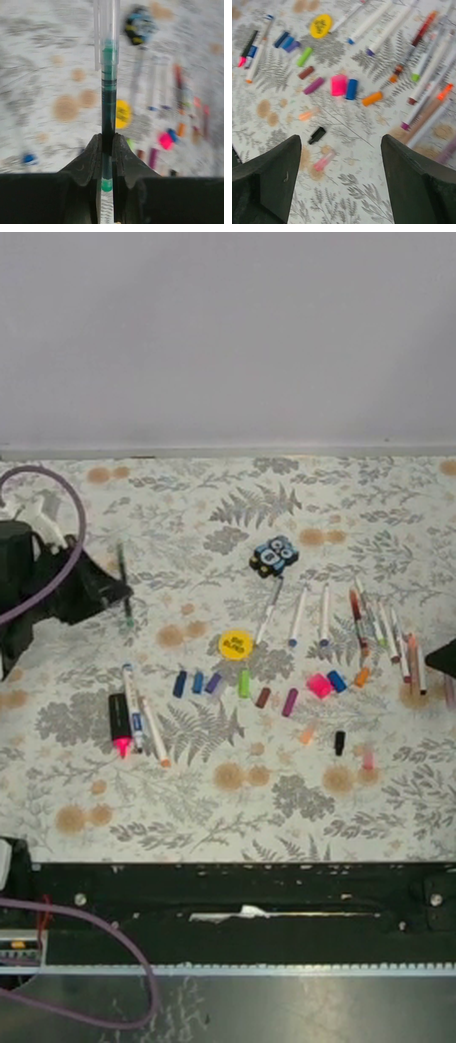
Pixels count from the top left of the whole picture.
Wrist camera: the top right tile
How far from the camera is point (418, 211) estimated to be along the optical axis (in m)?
0.076

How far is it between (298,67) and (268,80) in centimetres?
8.4

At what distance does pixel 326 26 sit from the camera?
0.381m

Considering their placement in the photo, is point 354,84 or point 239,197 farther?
point 354,84

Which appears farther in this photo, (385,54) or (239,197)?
(385,54)

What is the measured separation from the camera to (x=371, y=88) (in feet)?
1.025

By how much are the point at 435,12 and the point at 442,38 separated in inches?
1.76

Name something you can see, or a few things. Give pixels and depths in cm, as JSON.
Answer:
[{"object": "orange cap", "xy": [372, 98], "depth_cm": 29.8}, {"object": "black cap", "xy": [317, 135], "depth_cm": 32.6}, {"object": "stubby pink cap", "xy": [338, 85], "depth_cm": 32.8}, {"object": "blue cap", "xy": [351, 89], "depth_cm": 31.5}]

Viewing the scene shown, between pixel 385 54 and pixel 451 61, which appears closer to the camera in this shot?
pixel 451 61

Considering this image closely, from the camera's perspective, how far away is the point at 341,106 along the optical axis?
33.0 cm

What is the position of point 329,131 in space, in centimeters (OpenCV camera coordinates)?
(-2.3, 3.2, 33.0)

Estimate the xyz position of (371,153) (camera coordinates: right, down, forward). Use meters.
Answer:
(0.039, 0.059, 0.288)

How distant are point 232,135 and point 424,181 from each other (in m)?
0.473

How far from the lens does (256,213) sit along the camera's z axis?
0.072 metres

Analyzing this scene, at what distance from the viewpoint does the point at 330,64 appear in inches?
14.23

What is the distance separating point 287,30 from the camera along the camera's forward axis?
442 millimetres

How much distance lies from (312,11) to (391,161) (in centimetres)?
39.6

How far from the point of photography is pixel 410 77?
28.6cm
